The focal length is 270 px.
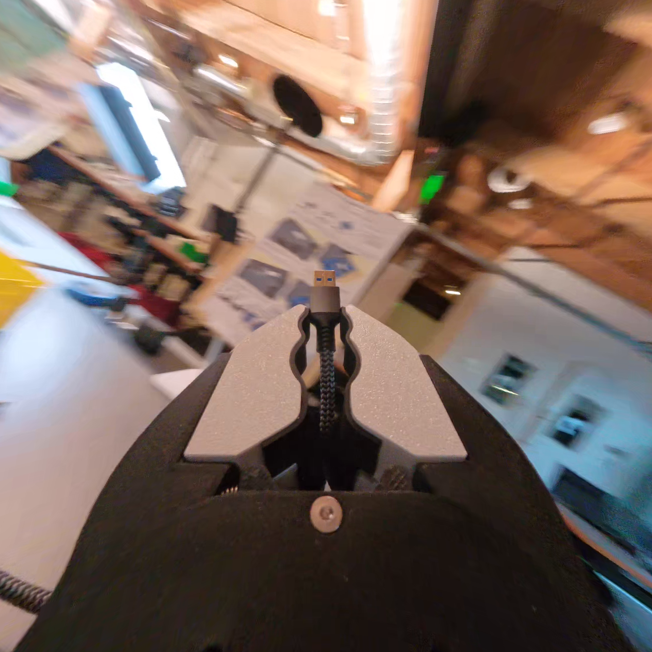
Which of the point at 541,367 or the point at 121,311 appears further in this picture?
the point at 541,367

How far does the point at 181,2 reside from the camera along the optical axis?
11.453ft

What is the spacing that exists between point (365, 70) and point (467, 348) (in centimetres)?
398.4

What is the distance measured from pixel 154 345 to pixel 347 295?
480 mm

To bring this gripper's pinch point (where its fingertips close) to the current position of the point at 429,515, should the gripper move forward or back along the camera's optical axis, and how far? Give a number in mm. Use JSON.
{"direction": "back", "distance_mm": 95}

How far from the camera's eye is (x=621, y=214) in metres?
2.471

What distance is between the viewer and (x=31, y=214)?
319.7cm

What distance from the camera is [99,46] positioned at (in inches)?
151.25

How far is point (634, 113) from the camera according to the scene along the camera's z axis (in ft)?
6.731

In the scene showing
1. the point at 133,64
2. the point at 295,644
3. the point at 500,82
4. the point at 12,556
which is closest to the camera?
the point at 295,644

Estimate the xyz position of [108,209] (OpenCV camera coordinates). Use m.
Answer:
(-2.685, -1.438, 3.382)

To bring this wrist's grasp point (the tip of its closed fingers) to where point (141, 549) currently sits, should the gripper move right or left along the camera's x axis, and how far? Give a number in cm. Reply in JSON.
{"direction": "left", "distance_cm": 3.0}

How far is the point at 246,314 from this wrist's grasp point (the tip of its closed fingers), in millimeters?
491

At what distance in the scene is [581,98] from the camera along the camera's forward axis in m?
2.158

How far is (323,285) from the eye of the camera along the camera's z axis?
13.8 cm

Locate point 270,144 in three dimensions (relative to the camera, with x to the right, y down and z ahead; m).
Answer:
(-1.008, -3.301, 4.966)

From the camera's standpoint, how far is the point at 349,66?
299.1 centimetres

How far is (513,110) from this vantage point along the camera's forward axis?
255.1 cm

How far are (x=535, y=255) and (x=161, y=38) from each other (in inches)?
256.53

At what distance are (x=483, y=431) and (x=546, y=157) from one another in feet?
11.825

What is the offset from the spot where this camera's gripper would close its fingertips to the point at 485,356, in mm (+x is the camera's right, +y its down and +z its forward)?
(2587, 508, 4303)

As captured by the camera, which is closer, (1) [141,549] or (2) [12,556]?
(1) [141,549]

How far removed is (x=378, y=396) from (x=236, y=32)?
4.939 metres

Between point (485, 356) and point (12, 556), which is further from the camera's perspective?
point (485, 356)

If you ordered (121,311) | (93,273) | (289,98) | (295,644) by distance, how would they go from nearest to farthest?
(295,644) < (121,311) < (93,273) < (289,98)

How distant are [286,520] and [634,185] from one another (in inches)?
151.79

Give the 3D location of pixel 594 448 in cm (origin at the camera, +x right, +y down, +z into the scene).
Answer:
(397.8, 181.9, 405.4)
